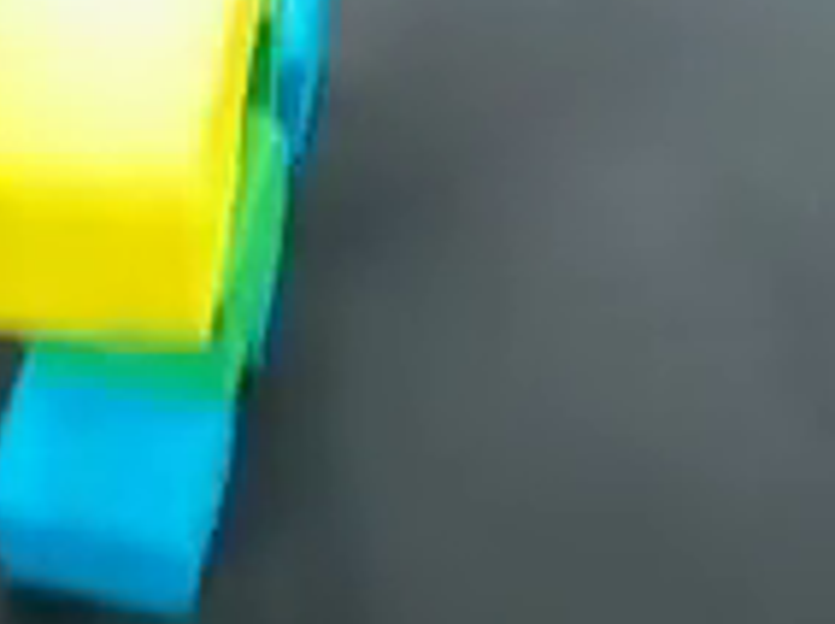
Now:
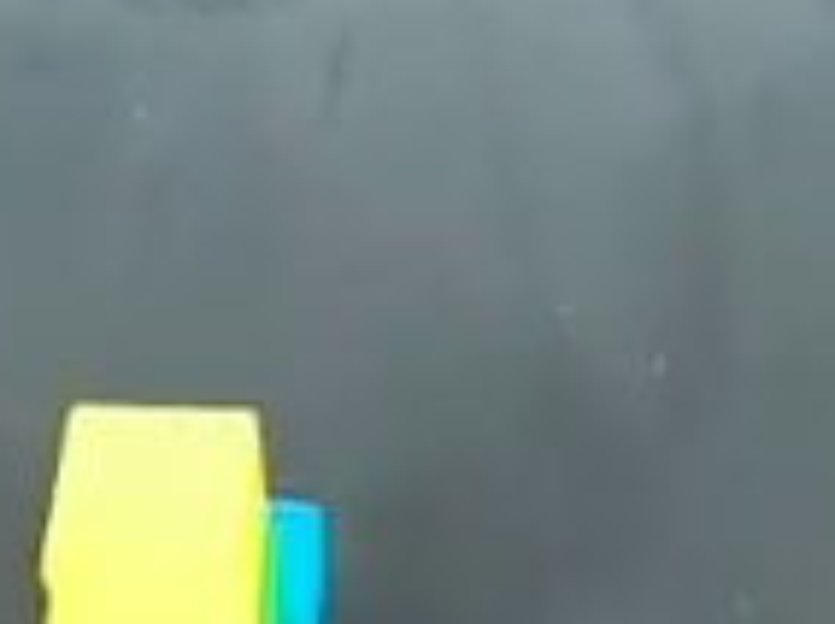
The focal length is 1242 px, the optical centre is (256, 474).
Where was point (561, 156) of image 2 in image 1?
out of view
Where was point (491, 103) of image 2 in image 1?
out of view
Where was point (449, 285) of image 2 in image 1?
out of view
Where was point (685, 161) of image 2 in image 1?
out of view
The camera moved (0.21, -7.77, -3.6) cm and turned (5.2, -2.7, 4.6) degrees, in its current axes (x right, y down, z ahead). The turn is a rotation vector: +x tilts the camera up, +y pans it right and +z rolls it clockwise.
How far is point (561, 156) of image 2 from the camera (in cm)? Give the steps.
Same point in image 1: out of view, so can't triangulate
Depth by eye ≈ 34.2 cm
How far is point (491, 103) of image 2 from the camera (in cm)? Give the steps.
Same point in image 1: out of view, so can't triangulate
Depth by eye ≈ 35.4 cm
